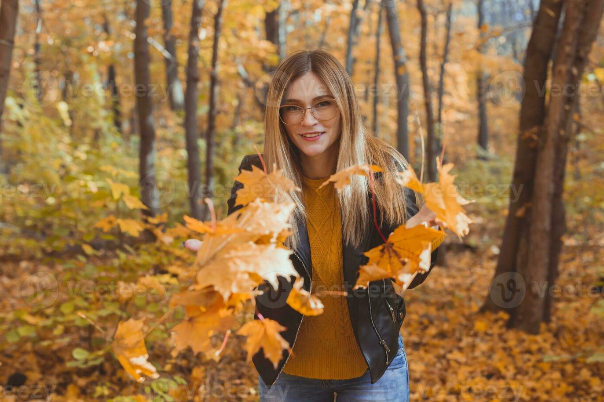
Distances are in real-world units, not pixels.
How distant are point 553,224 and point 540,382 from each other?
1.76 meters

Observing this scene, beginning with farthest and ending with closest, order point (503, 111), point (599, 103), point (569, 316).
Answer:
point (503, 111)
point (599, 103)
point (569, 316)

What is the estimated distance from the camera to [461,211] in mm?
1291

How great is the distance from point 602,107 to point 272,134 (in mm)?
17259

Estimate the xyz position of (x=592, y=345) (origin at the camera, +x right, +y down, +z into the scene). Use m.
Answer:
(2.63, 1.32, 4.44)

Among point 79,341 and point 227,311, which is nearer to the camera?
point 227,311

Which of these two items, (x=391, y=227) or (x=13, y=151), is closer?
(x=391, y=227)

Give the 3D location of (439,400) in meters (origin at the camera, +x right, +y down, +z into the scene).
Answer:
(1.05, 1.53, 3.74)

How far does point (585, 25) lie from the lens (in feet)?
15.0

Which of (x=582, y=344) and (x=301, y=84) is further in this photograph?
(x=582, y=344)

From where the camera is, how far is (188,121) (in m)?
6.48

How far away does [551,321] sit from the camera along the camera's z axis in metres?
5.00

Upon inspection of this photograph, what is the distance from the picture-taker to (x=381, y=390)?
1.72m

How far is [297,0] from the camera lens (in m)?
10.7

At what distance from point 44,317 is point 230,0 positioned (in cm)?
631

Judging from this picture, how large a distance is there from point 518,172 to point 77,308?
14.3 ft

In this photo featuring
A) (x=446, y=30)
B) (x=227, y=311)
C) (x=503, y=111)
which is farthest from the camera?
(x=503, y=111)

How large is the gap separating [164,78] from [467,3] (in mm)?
16960

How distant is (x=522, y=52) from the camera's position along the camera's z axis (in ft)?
57.0

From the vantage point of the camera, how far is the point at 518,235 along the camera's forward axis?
5118 mm

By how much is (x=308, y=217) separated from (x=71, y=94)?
10538mm

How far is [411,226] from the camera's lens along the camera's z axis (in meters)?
1.32

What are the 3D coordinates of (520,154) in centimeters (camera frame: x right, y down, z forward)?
(226, -48, 509)
